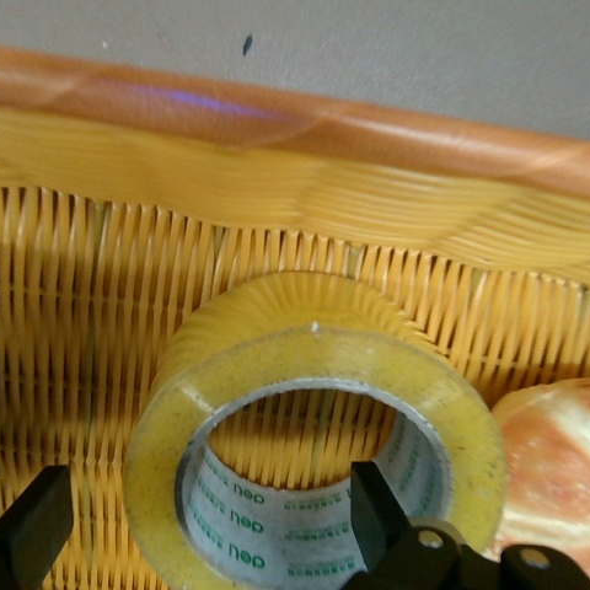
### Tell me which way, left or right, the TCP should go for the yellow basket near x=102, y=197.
left

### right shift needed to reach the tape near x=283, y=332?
yes

